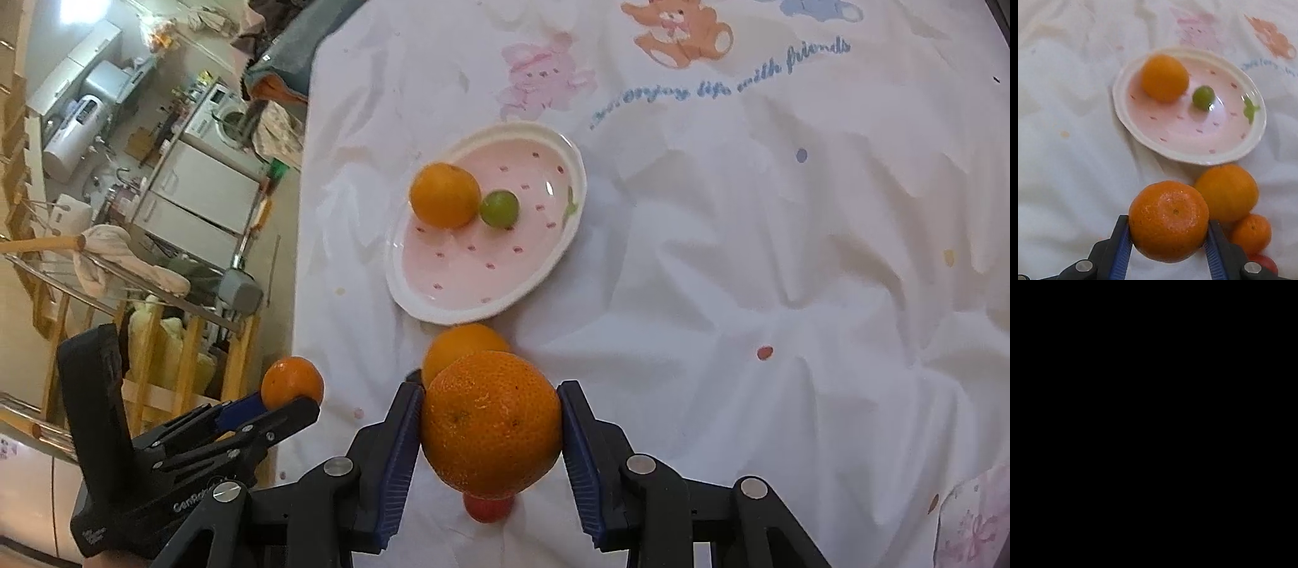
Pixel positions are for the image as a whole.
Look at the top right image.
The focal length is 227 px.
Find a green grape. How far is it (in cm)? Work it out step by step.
Pixel: (1202, 97)
Opposite edges: (1193, 91), (1213, 103)
Size in pixels = sqrt((1213 - 1193)^2 + (103 - 91)^2) = 23 px
True size ≈ 3.0 cm
Distance = focal length * true size / size in pixels = 227 * 3.0 / 23 = 29.6 cm
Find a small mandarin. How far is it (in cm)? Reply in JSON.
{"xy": [1252, 233], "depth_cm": 20.1}
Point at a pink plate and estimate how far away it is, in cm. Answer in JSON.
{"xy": [1243, 152], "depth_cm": 24.5}
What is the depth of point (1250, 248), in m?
0.200
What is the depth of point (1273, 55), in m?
0.366
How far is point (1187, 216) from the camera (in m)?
0.104
